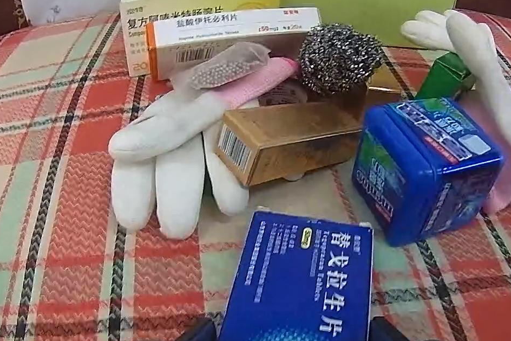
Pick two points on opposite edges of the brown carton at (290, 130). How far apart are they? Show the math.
Physical size ≈ 4.0 cm
Edge pixels: (288, 104), (295, 179)
Size in pixels = √((295 − 288)² + (179 − 104)²) = 75 px
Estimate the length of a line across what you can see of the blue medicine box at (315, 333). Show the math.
Physical size ≈ 5.2 cm
Edge pixels: (222, 321), (367, 340)
Size in pixels = √((367 − 222)² + (340 − 321)²) = 146 px
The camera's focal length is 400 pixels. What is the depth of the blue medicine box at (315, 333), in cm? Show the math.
Depth = focal length × physical size / size in pixels = 400 × 5.2 / 146 = 14.2 cm
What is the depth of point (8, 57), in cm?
31.3
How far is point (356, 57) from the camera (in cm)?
21.6
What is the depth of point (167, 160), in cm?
19.7
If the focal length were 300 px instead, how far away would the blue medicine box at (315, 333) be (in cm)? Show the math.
Depth = focal length × physical size / size in pixels = 300 × 5.2 / 146 = 10.7 cm
